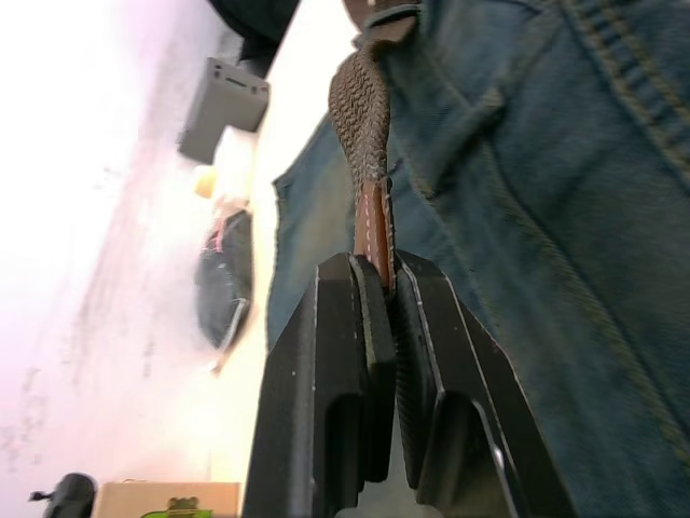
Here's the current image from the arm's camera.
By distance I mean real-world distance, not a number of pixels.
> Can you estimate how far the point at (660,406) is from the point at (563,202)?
I'd say 7.1 cm.
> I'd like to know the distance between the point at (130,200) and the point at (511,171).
~66.9 cm
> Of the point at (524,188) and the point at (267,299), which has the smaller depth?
The closer one is the point at (524,188).
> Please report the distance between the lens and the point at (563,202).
Roughly 15.1 cm from the viewpoint.
